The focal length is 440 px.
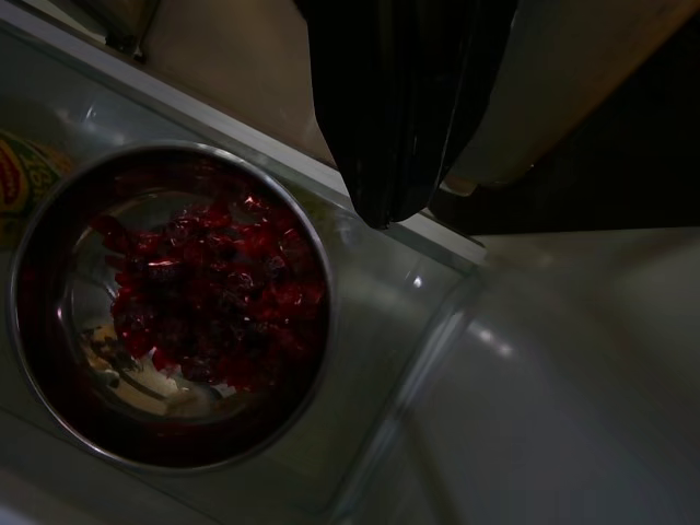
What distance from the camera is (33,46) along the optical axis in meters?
0.301

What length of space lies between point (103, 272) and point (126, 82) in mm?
136

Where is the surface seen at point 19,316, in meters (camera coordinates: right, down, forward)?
(-0.188, 0.027, 0.238)

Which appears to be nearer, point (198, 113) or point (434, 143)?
point (434, 143)

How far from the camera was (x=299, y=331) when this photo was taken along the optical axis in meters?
0.265

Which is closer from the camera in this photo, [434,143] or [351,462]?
[434,143]

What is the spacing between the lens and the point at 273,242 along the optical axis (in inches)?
10.56

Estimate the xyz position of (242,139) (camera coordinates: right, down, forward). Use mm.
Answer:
(-78, -93, 304)

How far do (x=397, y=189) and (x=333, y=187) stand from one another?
0.735ft

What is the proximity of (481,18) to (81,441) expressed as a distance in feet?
0.912

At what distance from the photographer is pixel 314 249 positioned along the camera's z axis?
0.252 meters

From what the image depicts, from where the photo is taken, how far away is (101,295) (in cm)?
27.3

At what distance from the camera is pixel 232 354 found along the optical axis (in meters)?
0.272

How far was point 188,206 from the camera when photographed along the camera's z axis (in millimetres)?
272

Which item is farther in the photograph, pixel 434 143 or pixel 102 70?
pixel 102 70

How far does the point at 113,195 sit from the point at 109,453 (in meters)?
0.151

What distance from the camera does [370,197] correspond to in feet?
0.316

